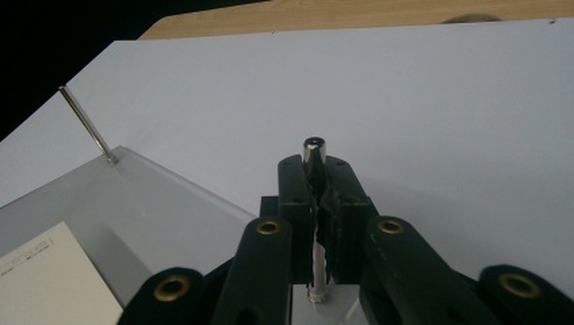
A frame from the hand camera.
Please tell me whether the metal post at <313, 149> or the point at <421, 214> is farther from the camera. The point at <421, 214>, I'd say.
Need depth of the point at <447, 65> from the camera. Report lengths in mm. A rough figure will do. Roughly 166 mm.
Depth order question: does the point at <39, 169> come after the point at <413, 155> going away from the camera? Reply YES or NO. YES
